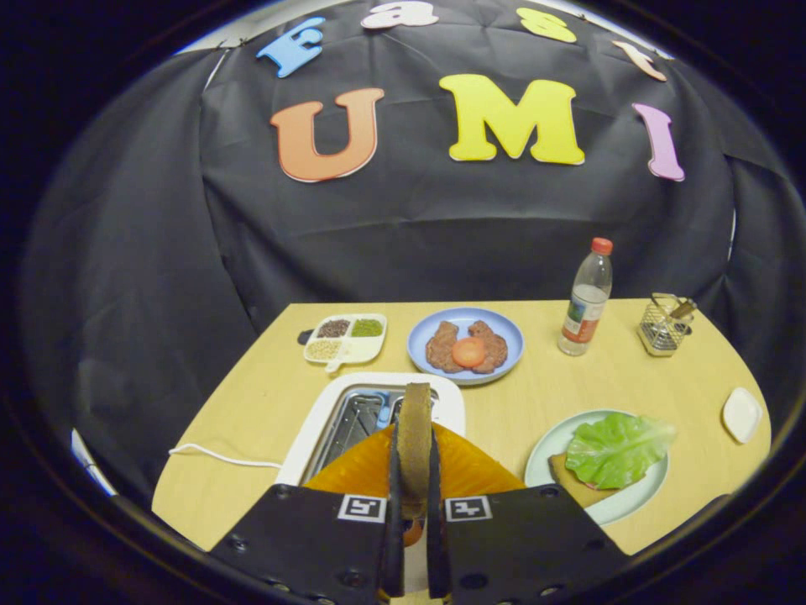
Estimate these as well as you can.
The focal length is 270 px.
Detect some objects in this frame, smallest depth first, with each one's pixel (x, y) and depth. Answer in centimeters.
- clear plastic bottle: [592, 287]; 37.6 cm
- orange tomato slice: [468, 352]; 46.5 cm
- brown meat patty: [496, 347]; 47.9 cm
- brown meat patty: [438, 352]; 48.7 cm
- white divided tray: [348, 349]; 51.5 cm
- blue plate: [420, 334]; 53.8 cm

